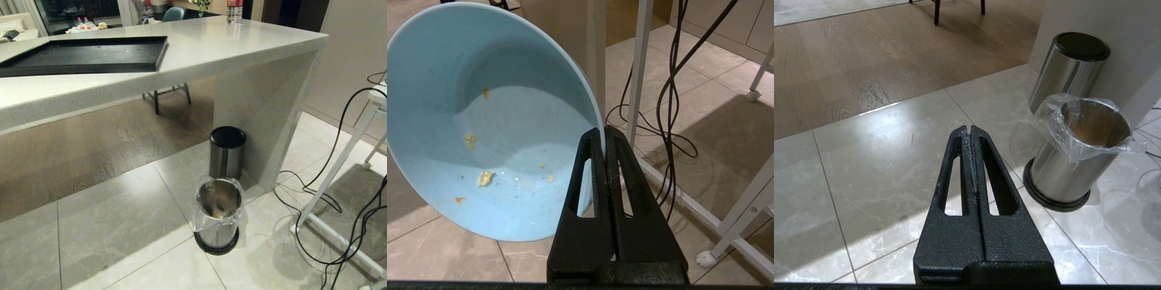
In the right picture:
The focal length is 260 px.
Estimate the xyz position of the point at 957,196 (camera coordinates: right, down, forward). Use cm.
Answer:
(-3.4, 16.4, 82.4)

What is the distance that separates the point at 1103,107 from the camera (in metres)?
0.783

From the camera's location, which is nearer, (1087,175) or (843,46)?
(1087,175)

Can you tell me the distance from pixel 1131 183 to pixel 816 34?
1.793 m

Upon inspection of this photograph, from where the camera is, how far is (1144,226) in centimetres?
88.1

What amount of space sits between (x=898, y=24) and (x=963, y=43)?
0.477 meters

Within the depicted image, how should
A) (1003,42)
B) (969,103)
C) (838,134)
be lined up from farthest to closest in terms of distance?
(1003,42)
(969,103)
(838,134)

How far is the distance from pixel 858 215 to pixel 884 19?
1440 mm

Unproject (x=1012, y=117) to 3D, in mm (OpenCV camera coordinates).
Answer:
(191, -118, 1175)

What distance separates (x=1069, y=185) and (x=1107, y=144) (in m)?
0.159

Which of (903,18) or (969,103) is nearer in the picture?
(969,103)

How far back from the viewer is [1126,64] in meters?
1.008

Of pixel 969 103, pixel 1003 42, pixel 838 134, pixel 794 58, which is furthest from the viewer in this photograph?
pixel 1003 42

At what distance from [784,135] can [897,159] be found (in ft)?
1.554

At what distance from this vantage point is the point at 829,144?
3.191 ft

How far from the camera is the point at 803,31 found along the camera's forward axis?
1560 millimetres

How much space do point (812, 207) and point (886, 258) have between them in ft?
0.992

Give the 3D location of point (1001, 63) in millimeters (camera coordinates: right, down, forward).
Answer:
(180, -445, 1471)

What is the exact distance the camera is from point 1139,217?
0.901 meters

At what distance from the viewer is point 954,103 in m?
1.209

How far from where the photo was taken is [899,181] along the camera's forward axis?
899mm

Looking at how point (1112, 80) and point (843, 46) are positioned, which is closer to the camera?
point (1112, 80)

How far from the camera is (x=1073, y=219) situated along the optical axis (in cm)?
87.4
